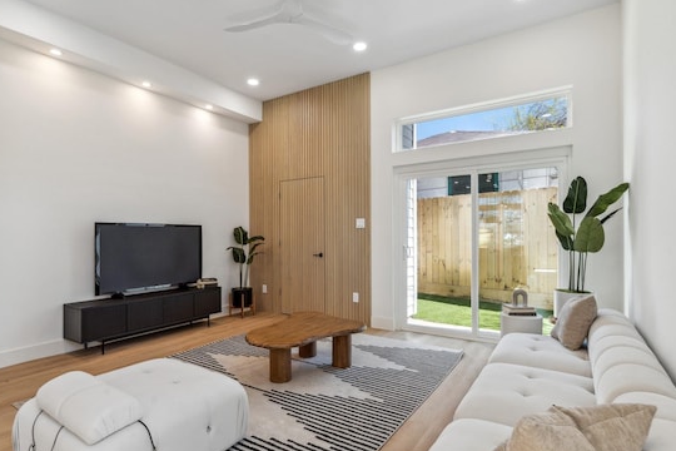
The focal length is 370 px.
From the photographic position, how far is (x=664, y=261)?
6.47ft

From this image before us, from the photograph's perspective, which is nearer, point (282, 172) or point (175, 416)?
point (175, 416)

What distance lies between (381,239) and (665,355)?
10.8ft

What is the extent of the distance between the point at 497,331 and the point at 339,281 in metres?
2.12

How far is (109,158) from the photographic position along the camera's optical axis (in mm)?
4317

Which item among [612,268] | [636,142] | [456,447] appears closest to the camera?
[456,447]

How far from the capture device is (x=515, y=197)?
14.1 ft

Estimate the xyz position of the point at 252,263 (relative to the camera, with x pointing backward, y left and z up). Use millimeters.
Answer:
(-6162, 1462, -650)

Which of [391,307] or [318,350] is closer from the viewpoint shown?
[318,350]

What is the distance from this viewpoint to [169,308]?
14.6 feet

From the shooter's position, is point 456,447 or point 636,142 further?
point 636,142

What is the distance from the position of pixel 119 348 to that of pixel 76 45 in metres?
3.26

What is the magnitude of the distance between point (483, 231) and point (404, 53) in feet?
7.82

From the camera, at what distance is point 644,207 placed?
2498 millimetres

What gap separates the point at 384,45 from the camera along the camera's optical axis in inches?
173

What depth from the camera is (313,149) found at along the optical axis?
5.58 meters

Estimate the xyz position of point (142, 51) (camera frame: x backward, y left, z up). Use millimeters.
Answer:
(-4362, 2361, 2082)

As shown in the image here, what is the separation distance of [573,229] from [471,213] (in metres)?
1.11

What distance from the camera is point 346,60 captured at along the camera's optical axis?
476 centimetres

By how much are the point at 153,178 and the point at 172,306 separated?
5.57 feet

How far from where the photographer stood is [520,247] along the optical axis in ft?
14.0

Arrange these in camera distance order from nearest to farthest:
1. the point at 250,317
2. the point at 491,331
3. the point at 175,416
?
the point at 175,416 < the point at 491,331 < the point at 250,317

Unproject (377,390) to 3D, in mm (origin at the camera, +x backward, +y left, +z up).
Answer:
(-2975, -315, -1338)
